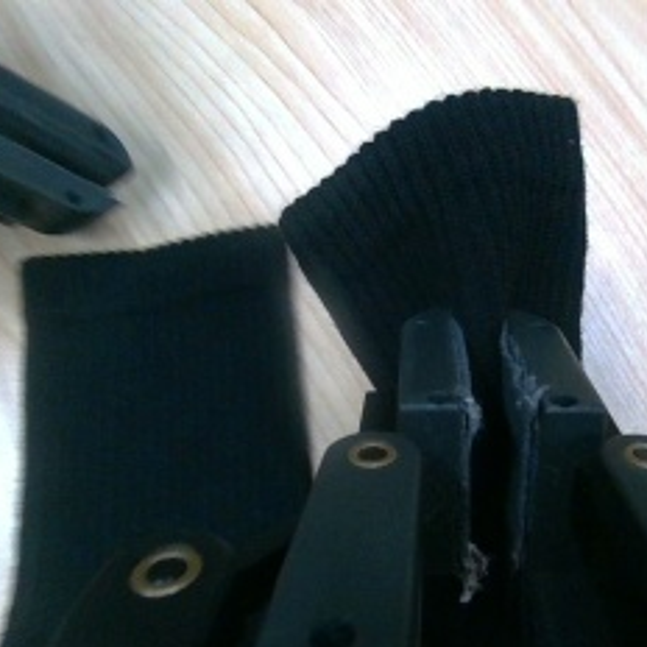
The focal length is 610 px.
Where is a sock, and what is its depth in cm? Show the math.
Pixel: (165, 444)
Endpoints: (26, 440), (304, 458)
Apparent span = √((304 - 26)² + (458 - 440)²) = 279 px
Actual span ≈ 7.4 cm
Depth = focal length · actual span / apparent span = 610 · 7.4 / 279 = 16.2 cm
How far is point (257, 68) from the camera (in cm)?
20.3
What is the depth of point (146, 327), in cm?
16.8
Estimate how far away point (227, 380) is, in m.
0.165
